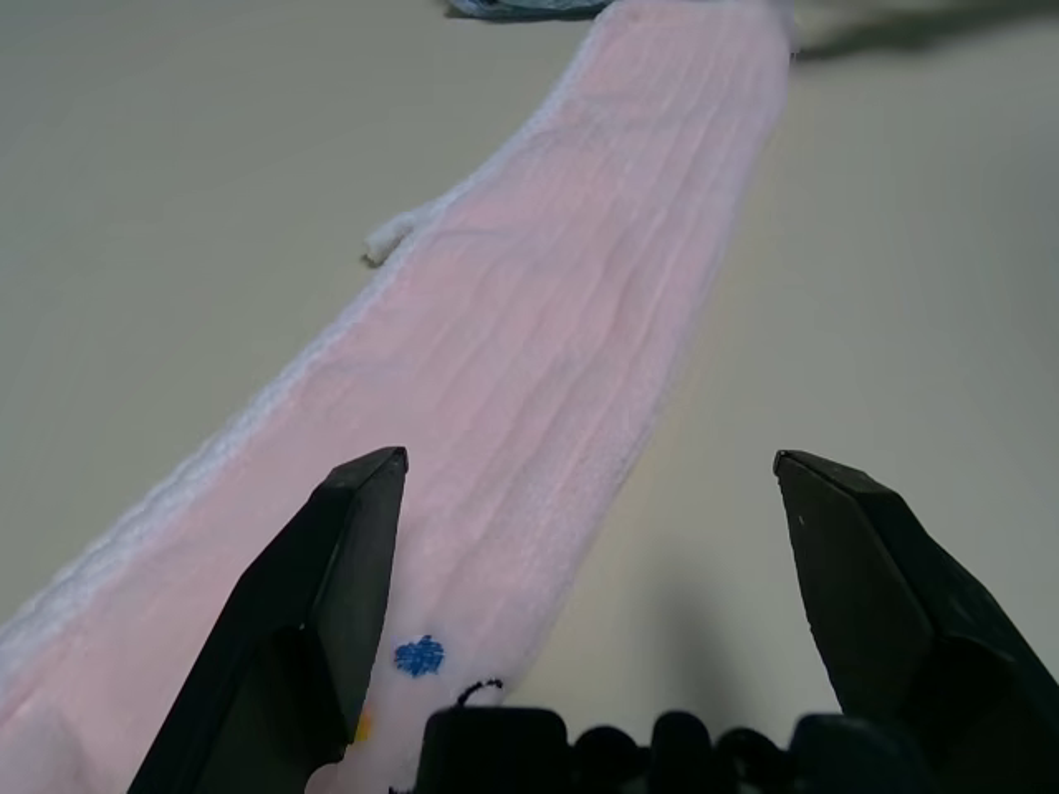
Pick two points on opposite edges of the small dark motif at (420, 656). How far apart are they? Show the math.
Actual size ~ 1.2 cm
Edge pixels: (394, 661), (443, 652)
Apparent size = sqrt((443 - 394)**2 + (661 - 652)**2) = 50 px
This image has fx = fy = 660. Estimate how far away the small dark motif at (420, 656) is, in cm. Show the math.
Distance from the camera = focal length * actual size / apparent size = 660 * 1.2 / 50 = 15.8 cm
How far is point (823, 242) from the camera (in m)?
0.264
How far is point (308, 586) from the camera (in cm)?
7.8
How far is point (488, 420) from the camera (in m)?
0.200
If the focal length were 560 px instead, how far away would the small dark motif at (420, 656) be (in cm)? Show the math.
Distance from the camera = focal length * actual size / apparent size = 560 * 1.2 / 50 = 13.4 cm
